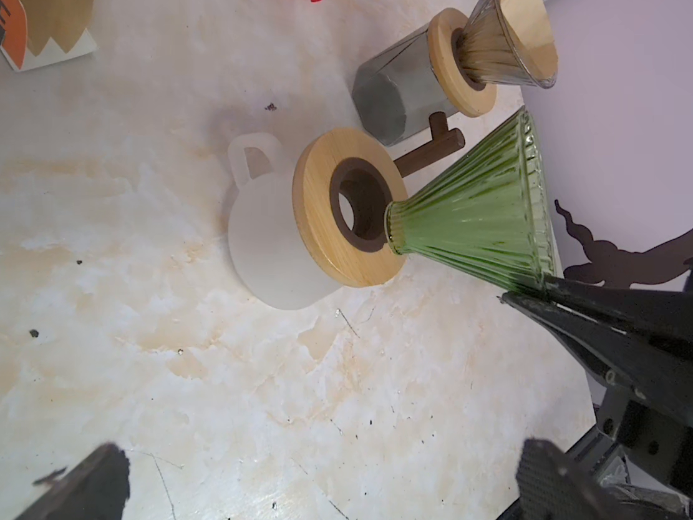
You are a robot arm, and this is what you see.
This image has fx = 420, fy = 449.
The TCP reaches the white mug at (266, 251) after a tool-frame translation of 0.033m left, 0.047m down and 0.180m forward.
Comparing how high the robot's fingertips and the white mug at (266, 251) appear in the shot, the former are lower.
